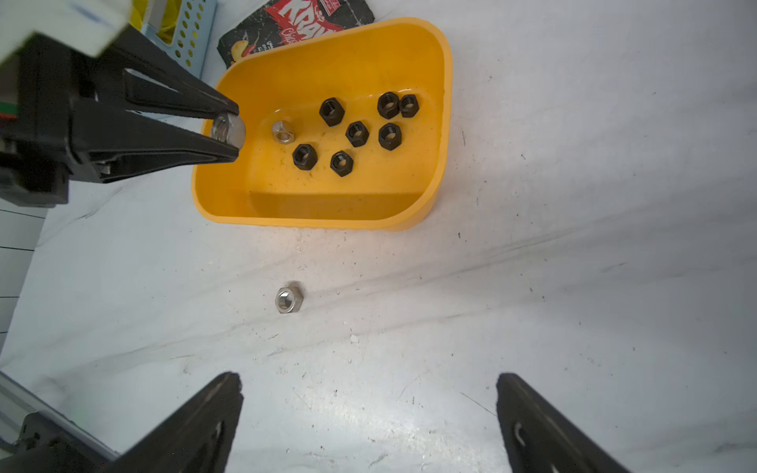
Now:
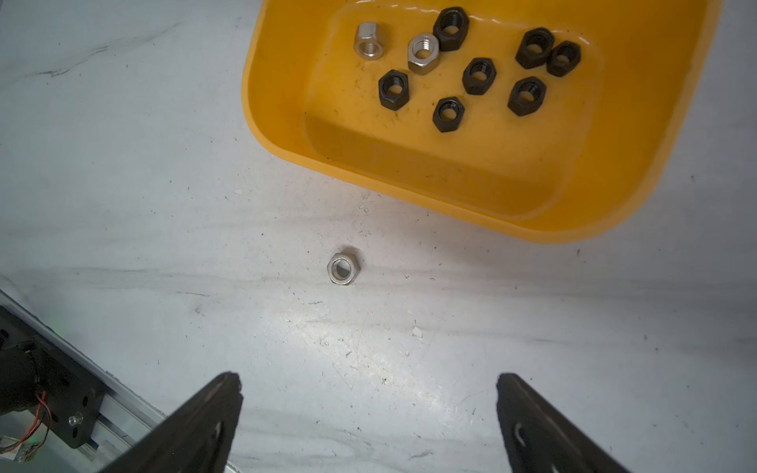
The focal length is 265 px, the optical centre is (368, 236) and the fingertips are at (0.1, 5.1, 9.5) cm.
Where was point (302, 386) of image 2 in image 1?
[271, 418]
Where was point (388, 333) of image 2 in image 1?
[332, 346]
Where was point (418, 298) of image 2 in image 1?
[349, 309]
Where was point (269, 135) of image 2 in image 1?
[213, 210]
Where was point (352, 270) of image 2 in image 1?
[293, 299]
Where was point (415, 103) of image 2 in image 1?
[321, 162]
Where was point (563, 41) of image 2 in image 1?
[404, 95]
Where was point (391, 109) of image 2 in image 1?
[305, 170]
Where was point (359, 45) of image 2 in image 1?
[276, 136]
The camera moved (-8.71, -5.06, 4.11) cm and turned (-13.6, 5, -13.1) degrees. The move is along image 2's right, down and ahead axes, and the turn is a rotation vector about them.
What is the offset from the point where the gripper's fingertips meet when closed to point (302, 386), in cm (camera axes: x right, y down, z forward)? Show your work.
Match in image 1: (271, 418)
Lens distortion: small
With the camera's turn undone = (271, 418) rotated by (13.6, -5, 13.1) degrees = (227, 317)
Parallax in x = 227 - 302 = -75 px
Pixels from centre = 227 - 368 = -141 px
Depth = (focal length · move right - pixels from centre · move ahead) / parallax = (265 · (-8.71) - (-141) · 4.11) / (-75) = (-2308.15 - (-579.51)) / (-75) = -1728.64 / (-75) = 23.0 cm
Right of the camera ≈ -5.8 cm
Down from the camera ≈ 12.1 cm
From the fingertips = (right, down, depth) - fingertips = (-5.8, 12.1, 23.0) - (0.1, 5.1, 9.5) = (-5.9, 7.0, 13.5) cm
If I closed now, would that point be between the fingertips? no
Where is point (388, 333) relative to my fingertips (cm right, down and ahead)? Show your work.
Match in image 1: (332, 346)
Lens distortion: small
With the camera's turn undone = (332, 346) rotated by (13.6, -5, 13.1) degrees = (295, 267)
Parallax in x = 295 - 388 = -93 px
Pixels from centre = 295 - 368 = -73 px
Depth = (focal length · move right - pixels from centre · move ahead) / parallax = (265 · (-8.71) - (-73) · 4.11) / (-93) = (-2308.15 - (-300.03)) / (-93) = -2008.12 / (-93) = 21.6 cm
Right of the camera ≈ 1.6 cm
Down from the camera ≈ 7.3 cm
From the fingertips = (right, down, depth) - fingertips = (1.6, 7.3, 21.6) - (0.1, 5.1, 9.5) = (1.5, 2.2, 12.1) cm
If I closed now, would that point be between the fingertips? no
